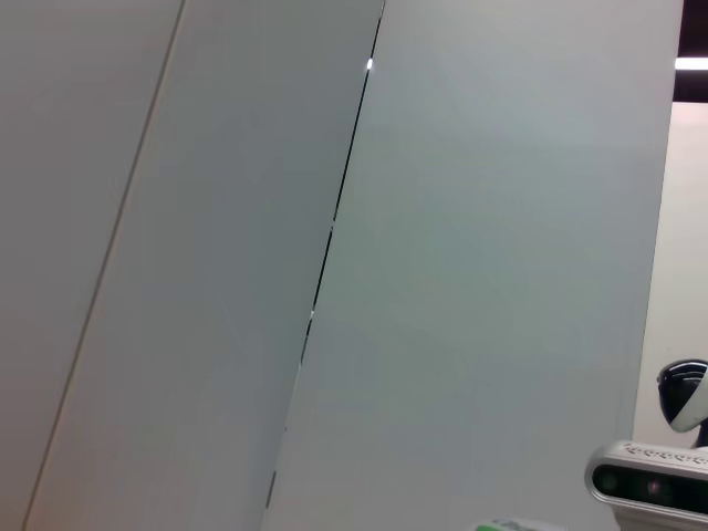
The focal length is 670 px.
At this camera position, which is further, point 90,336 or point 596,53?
point 596,53

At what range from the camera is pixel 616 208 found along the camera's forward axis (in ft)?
2.649

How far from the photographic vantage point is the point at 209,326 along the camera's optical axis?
0.656 m

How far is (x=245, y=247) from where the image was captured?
70.1 centimetres

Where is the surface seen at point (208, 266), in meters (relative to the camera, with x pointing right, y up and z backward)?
(-0.131, 0.002, -0.641)

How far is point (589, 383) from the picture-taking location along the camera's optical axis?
0.767 metres

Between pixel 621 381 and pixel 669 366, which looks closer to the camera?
pixel 621 381

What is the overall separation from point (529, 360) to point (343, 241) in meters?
0.285

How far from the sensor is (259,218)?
2.366 feet

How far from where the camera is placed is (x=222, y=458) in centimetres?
72.0

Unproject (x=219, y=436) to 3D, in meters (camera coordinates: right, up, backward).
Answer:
(-0.133, -0.176, -0.708)

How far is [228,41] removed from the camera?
62.5 cm

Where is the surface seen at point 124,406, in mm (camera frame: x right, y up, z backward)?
(-180, -112, -550)

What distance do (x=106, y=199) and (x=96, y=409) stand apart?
16.1 centimetres

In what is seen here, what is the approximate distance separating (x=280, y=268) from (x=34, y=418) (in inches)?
14.46

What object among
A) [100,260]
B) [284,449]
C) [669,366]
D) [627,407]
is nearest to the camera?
[100,260]

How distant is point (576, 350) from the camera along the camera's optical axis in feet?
2.561

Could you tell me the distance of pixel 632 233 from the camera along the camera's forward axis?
2.606 ft

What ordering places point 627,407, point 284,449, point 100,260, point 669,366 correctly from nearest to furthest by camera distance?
point 100,260
point 627,407
point 284,449
point 669,366

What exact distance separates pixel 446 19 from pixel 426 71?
0.270ft

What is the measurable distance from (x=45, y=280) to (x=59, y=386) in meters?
0.079

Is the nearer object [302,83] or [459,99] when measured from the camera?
[302,83]

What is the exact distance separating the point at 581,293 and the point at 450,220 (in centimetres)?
18.3
